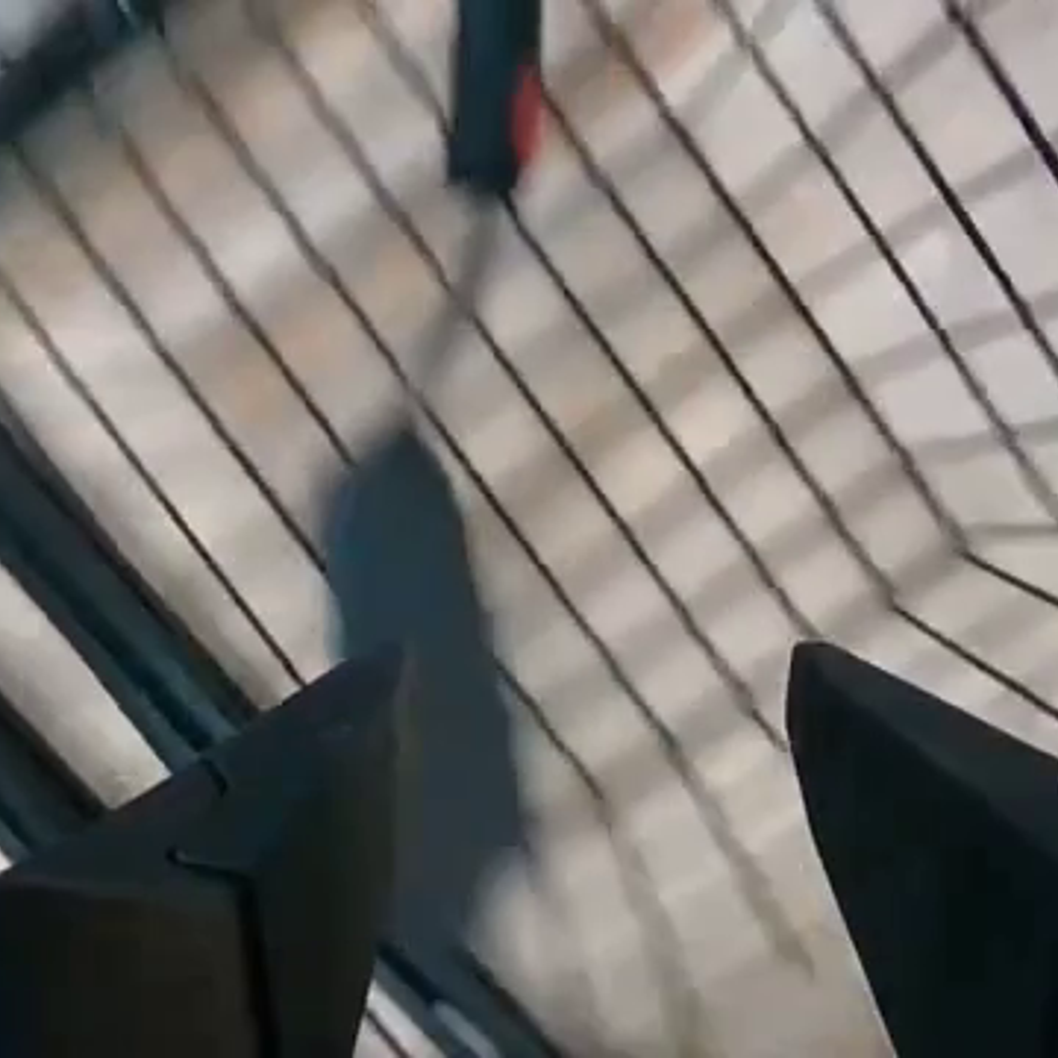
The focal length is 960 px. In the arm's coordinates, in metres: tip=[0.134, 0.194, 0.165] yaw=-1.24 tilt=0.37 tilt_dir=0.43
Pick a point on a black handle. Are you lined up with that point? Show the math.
Black handle: pixel (480, 171)
Where the gripper would land: (583, 615)
Gap right in the picture ≈ -0.028 m
Gap up in the picture ≈ 0.125 m
Picture right, in the arm's axes = (cos(yaw), sin(yaw)) = (cos(-1.24), sin(-1.24)) = (0.325, -0.946)
Picture up, in the arm's axes = (-sin(yaw), cos(yaw)) = (0.946, 0.325)
Move = gap right · picture right + gap up · picture up = -0.028 · (0.325, -0.946) + 0.125 · (0.946, 0.325) = (0.109, 0.067) m
Goal = tip + move = (0.134, 0.194) + (0.109, 0.067) = (0.243, 0.261) m
Length of the move = √(0.109² + 0.067²) = 0.128 m
Lined up (within 0.02 m)? 0.128 ≥ 0.02, so no
